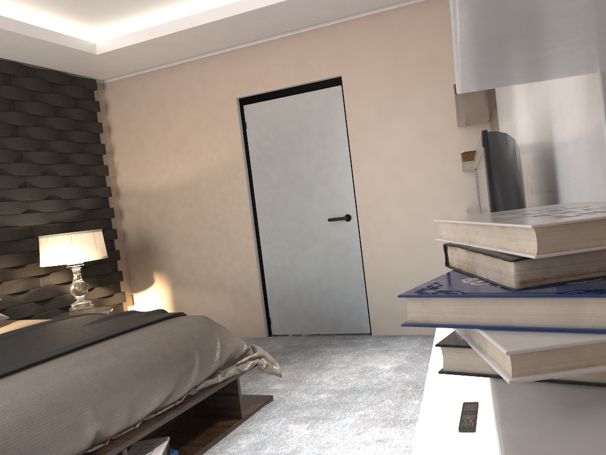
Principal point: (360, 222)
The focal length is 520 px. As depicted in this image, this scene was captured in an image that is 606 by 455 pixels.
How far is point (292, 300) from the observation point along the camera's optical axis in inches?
178

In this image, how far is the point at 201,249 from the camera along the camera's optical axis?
475 cm

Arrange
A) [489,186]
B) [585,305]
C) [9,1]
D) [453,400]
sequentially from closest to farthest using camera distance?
[585,305]
[489,186]
[453,400]
[9,1]

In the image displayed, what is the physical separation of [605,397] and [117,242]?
5287 millimetres

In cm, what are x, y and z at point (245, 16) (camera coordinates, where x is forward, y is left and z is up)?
(374, 82, 148)

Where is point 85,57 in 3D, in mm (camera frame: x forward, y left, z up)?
(4215, 2223, 1336)

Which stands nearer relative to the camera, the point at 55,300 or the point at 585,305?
the point at 585,305

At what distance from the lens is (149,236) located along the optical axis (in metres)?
4.97

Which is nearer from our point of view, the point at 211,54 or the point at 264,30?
the point at 264,30

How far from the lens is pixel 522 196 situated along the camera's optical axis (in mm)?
1095

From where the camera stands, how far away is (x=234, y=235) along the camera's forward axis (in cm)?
461

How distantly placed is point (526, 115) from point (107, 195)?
14.5ft

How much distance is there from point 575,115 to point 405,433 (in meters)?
1.94

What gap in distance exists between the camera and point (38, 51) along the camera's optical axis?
3958 mm

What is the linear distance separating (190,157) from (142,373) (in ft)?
9.35

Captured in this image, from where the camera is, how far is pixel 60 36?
389cm

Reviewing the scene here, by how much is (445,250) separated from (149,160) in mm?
4863

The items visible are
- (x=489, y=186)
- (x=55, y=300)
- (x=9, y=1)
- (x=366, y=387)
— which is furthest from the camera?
(x=55, y=300)

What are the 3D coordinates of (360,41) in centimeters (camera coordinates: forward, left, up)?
(405, 0, 140)

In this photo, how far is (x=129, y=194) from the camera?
501cm

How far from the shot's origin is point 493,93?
2.61m

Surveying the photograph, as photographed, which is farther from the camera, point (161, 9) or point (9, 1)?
point (161, 9)

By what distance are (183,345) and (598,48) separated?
7.82ft
